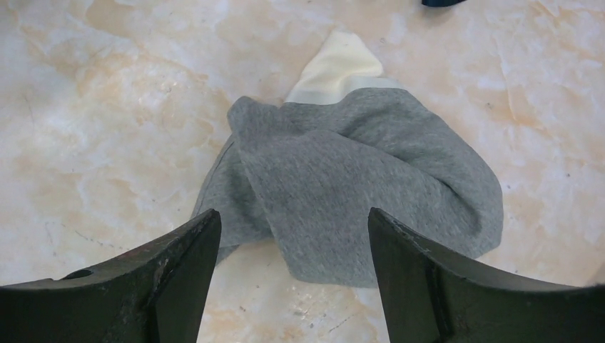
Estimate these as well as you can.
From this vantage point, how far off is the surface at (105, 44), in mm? The z-distance from the camera to the surface at (105, 44) is 214 mm.
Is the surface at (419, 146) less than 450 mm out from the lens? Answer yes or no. Yes
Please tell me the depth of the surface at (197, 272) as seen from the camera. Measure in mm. In camera coordinates, the surface at (197, 272) has a depth of 114 mm.
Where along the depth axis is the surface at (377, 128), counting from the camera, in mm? From the viewpoint of this photo, the surface at (377, 128) is 209 mm away.
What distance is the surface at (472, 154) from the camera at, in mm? The distance between the camera and the surface at (472, 154) comes out to 201 mm.
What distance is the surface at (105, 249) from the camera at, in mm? From the lens, the surface at (105, 249) is about 206 mm away.
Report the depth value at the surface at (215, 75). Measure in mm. The distance between the camera and the surface at (215, 75) comes out to 222 mm.
